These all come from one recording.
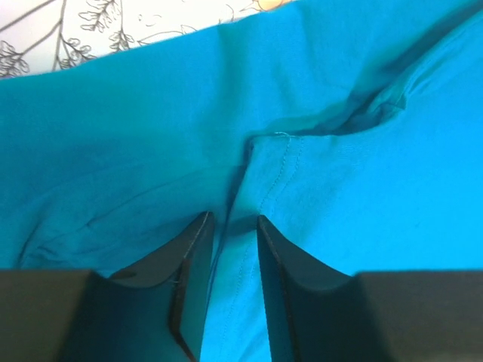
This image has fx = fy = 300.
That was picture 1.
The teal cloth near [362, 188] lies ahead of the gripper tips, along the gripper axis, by 3 cm.
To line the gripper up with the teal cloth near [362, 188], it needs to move 8 cm right.
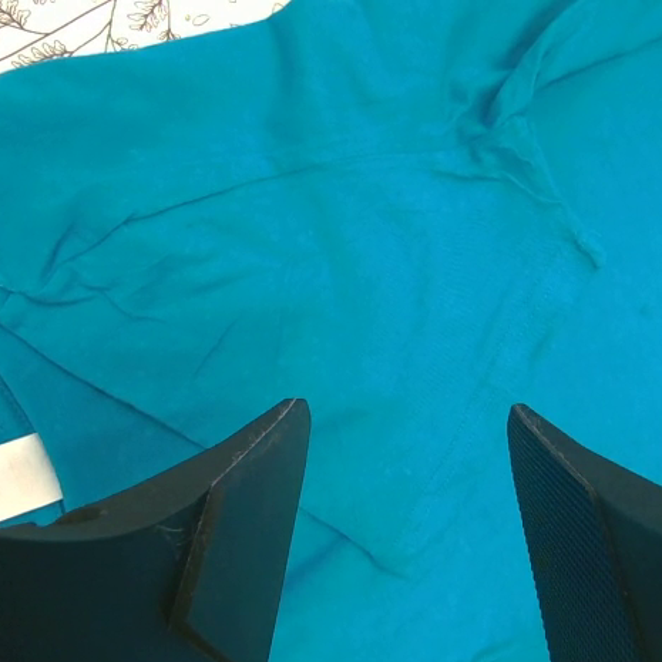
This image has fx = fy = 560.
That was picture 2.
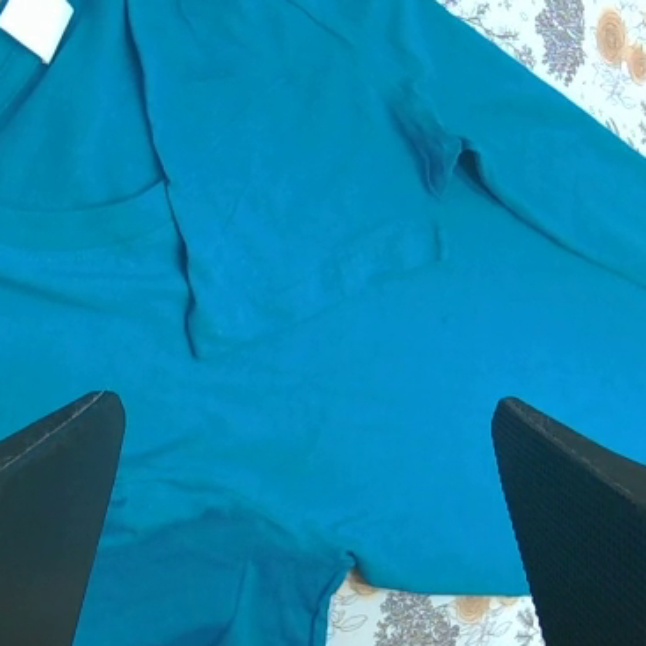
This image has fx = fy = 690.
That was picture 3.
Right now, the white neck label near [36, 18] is 21 cm from the gripper tips.
